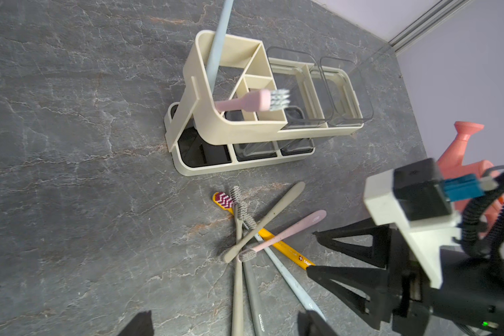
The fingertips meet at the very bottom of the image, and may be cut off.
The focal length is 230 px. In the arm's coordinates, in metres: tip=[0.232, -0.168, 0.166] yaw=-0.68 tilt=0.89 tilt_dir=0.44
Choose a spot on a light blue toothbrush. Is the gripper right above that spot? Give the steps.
Light blue toothbrush: at (218, 42)
Going straight down, the gripper lands at: (150, 296)
Gap right in the picture ≈ 0.015 m
Gap up in the picture ≈ 0.191 m
Picture right, in the arm's axes = (cos(yaw), sin(yaw)) = (cos(-0.68), sin(-0.68)) = (0.778, -0.629)
Picture up, in the arm's axes = (-sin(yaw), cos(yaw)) = (0.629, 0.778)
Move = gap right · picture right + gap up · picture up = 0.015 · (0.778, -0.629) + 0.191 · (0.629, 0.778) = (0.132, 0.139) m
New position = tip + move = (0.232, -0.168) + (0.132, 0.139) = (0.364, -0.029) m
Length of the move = √(0.132² + 0.139²) = 0.192 m
Lined up (within 0.02 m)? 0.192 ≥ 0.02, so no
